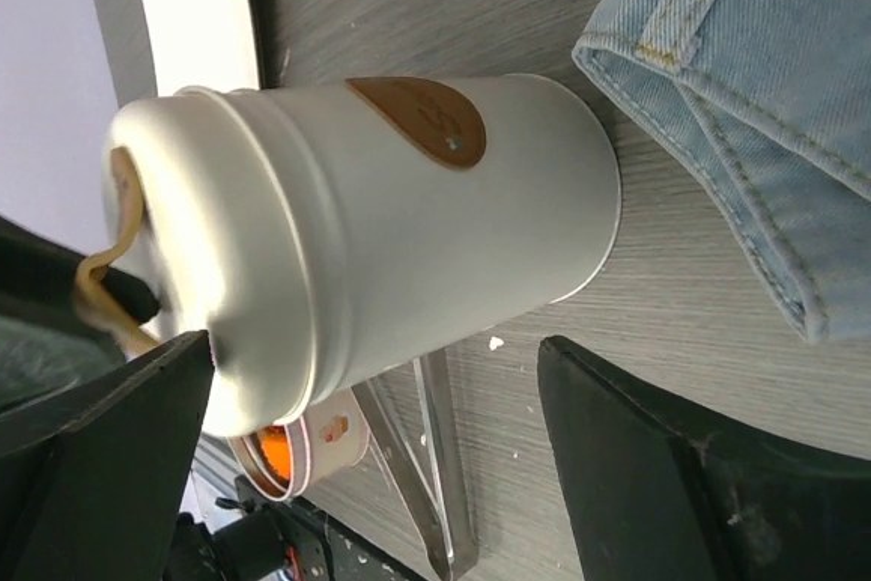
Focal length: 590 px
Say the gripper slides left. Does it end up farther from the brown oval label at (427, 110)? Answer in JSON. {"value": true}
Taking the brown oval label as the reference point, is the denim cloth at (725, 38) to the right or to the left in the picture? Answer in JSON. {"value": "right"}
